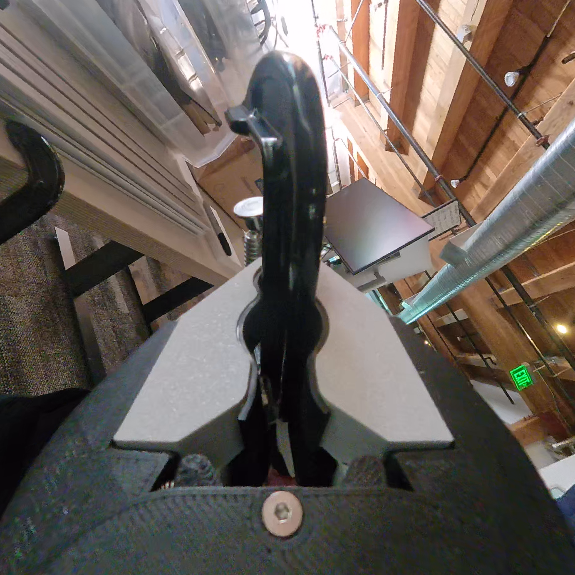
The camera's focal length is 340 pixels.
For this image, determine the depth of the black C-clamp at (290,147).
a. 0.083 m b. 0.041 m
a.
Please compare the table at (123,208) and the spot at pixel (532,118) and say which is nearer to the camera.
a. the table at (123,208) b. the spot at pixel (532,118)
a.
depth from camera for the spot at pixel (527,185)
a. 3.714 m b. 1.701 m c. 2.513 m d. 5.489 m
c.
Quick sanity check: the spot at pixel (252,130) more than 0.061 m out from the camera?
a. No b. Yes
b.
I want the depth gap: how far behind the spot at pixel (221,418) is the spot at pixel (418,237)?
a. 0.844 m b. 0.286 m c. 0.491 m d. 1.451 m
d.
